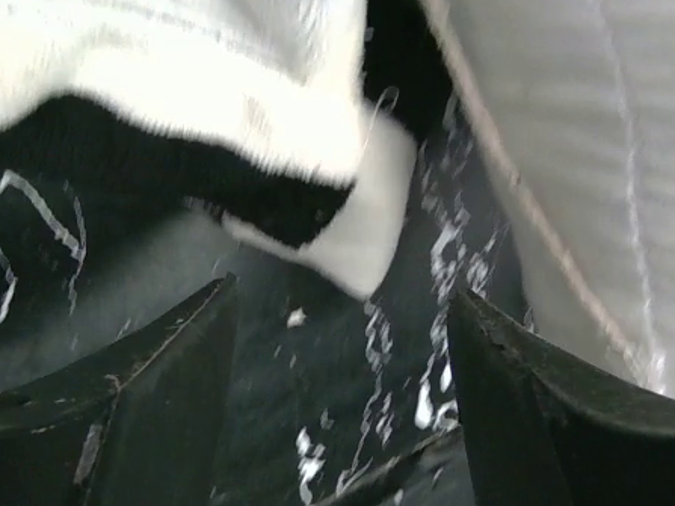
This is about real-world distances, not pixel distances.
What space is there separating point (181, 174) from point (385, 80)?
0.091m

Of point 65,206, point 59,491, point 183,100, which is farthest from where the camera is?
point 65,206

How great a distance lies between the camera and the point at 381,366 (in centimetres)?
25.6

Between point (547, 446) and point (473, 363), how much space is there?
0.044m

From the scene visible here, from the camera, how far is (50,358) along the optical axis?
17.2 centimetres

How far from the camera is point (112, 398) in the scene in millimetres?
80

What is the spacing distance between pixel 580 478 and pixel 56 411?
2.41 inches

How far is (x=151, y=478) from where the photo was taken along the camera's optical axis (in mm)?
91

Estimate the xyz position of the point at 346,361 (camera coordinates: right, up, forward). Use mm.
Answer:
(4, -44, 242)

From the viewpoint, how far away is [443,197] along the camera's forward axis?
0.793 feet

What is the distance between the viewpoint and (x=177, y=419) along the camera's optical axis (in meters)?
0.103

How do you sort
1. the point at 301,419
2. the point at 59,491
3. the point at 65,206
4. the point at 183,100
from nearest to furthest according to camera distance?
the point at 59,491 → the point at 183,100 → the point at 65,206 → the point at 301,419

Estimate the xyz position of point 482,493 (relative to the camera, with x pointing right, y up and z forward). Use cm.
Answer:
(2.7, -4.5, 11.2)

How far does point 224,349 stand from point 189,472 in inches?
1.34

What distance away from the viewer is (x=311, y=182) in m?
0.146

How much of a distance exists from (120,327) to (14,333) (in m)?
0.029

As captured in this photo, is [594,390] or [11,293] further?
[11,293]

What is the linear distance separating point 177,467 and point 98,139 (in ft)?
0.238

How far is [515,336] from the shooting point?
10.6 cm

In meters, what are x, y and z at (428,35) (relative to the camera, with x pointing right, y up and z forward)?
(0.032, 0.076, 0.202)

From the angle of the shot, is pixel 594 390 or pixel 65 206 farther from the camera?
pixel 65 206

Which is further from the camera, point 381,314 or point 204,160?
point 381,314

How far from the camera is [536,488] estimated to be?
3.08 inches
